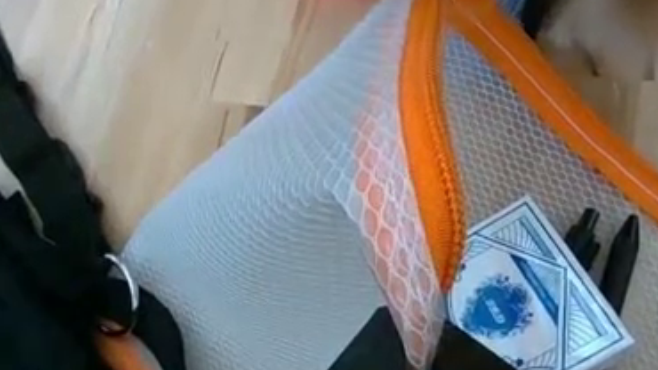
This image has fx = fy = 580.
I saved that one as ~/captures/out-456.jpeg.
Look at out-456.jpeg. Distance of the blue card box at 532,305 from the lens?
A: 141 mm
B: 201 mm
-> B: 201 mm
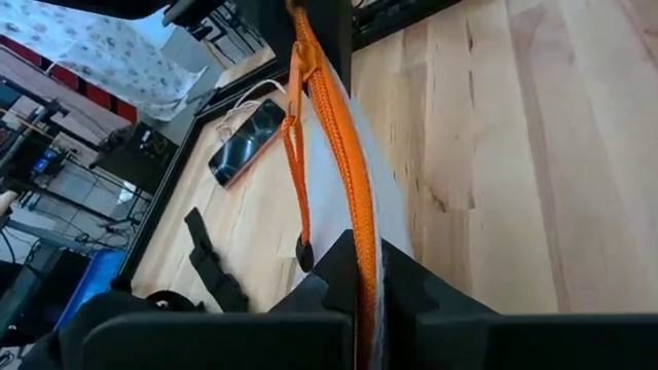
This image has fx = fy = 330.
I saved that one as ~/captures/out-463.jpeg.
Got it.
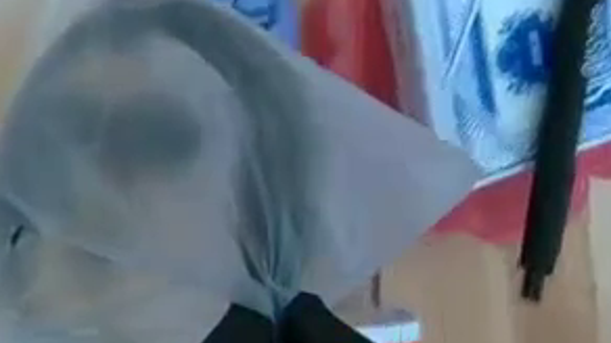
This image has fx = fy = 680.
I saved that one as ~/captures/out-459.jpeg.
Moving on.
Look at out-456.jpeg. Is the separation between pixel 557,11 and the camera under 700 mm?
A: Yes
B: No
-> A: Yes
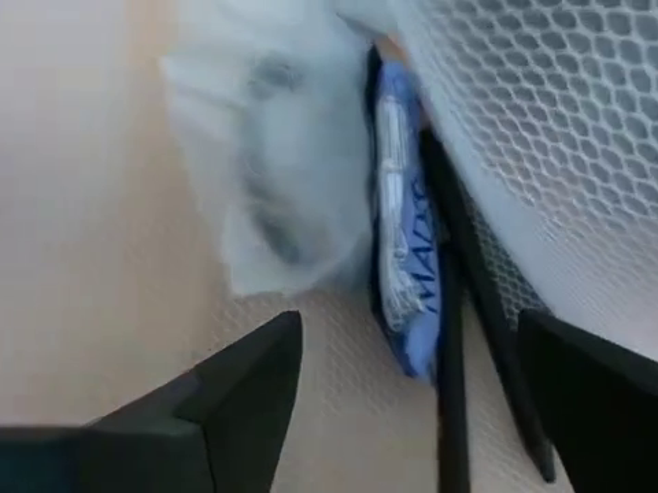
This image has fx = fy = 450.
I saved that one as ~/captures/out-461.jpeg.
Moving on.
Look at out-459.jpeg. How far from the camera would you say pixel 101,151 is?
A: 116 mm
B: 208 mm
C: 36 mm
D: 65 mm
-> A: 116 mm
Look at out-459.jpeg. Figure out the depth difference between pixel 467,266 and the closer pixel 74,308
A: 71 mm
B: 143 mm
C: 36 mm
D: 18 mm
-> B: 143 mm
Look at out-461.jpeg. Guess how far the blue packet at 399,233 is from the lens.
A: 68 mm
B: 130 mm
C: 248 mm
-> B: 130 mm
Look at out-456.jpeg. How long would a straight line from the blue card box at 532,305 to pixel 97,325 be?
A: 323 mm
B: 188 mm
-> B: 188 mm
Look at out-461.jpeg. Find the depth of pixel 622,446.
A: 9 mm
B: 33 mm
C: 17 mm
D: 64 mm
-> D: 64 mm
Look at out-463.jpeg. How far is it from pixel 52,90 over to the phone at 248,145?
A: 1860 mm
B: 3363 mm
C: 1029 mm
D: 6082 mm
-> B: 3363 mm
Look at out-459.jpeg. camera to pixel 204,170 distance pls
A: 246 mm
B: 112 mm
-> B: 112 mm
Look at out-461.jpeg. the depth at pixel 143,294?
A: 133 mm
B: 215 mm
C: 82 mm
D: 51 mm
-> A: 133 mm
